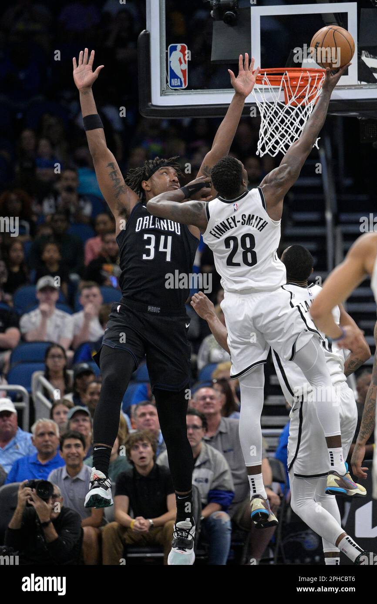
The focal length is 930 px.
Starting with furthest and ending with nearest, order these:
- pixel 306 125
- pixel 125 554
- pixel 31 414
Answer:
pixel 31 414
pixel 125 554
pixel 306 125

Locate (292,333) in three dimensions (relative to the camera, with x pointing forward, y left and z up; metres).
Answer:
(6.31, -0.71, -0.21)

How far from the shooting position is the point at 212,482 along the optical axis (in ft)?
28.5

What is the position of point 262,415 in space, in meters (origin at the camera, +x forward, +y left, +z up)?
(11.36, -0.90, -1.38)

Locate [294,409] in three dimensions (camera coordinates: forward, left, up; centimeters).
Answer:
(674, -77, -78)

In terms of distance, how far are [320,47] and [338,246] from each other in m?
6.81

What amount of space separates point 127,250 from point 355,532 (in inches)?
141

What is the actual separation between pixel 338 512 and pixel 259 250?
6.78 feet

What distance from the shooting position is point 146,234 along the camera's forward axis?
21.7 ft

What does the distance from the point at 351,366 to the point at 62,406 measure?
3567mm

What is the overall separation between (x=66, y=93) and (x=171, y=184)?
9382mm

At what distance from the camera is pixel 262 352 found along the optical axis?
646 centimetres

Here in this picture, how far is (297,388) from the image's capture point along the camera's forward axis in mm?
6656

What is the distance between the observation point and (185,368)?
257 inches

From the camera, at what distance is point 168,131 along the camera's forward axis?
14.7m

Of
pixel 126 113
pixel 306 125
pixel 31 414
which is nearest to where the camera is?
pixel 306 125

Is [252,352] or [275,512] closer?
[252,352]

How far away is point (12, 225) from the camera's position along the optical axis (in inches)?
494

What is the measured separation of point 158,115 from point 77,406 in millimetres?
3465

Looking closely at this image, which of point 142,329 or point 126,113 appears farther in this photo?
point 126,113

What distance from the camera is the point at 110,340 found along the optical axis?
6.38 meters

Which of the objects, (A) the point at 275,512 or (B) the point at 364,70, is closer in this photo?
(B) the point at 364,70

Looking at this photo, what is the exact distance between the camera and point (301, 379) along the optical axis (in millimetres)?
6688
